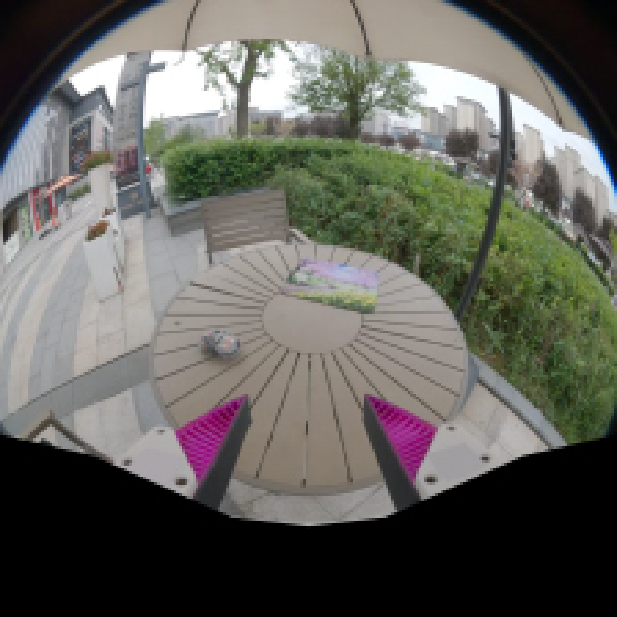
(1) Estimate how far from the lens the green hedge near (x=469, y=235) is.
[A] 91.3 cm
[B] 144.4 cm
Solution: [B]
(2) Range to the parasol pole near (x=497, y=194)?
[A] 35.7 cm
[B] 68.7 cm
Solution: [B]
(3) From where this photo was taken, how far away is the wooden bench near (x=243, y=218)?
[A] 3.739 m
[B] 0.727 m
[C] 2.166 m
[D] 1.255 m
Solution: [D]
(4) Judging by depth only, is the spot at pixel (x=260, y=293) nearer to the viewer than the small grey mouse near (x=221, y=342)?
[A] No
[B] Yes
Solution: [A]
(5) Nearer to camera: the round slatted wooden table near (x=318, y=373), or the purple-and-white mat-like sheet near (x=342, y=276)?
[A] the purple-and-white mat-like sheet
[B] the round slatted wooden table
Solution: [B]
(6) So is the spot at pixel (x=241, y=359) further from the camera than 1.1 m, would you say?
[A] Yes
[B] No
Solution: [B]
